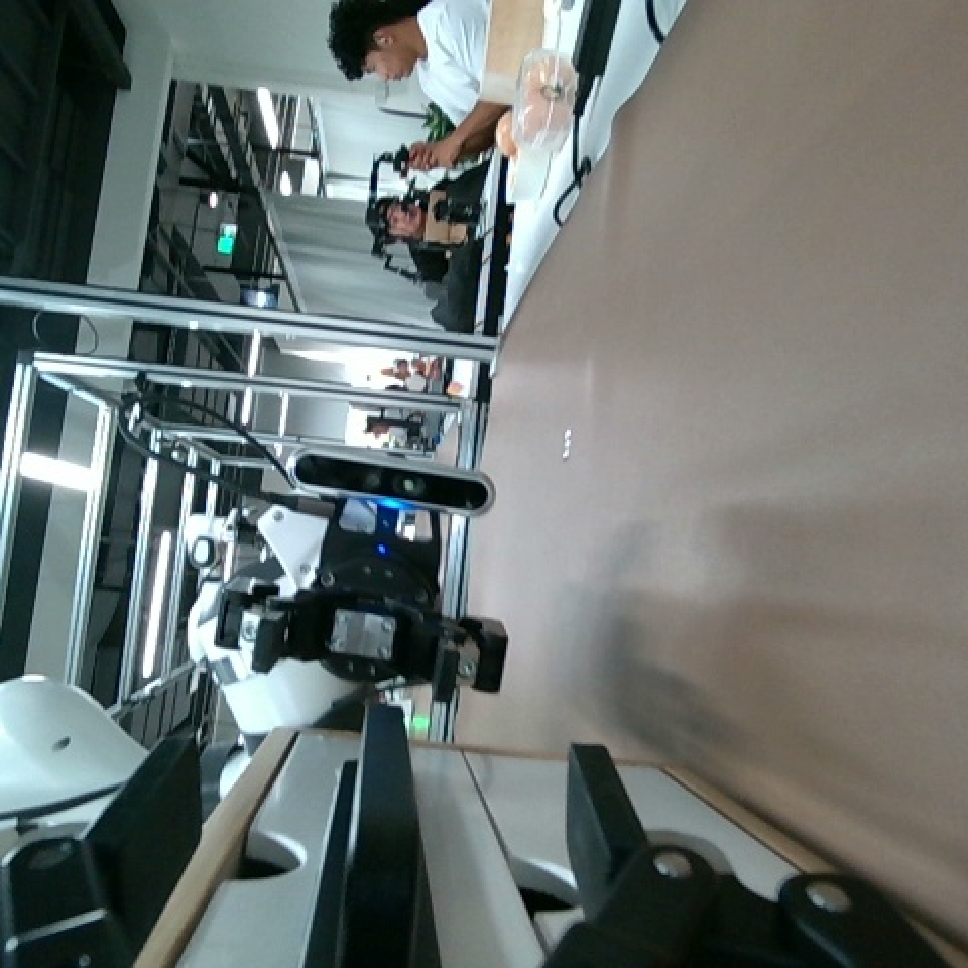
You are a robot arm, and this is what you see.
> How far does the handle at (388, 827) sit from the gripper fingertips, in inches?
0.7
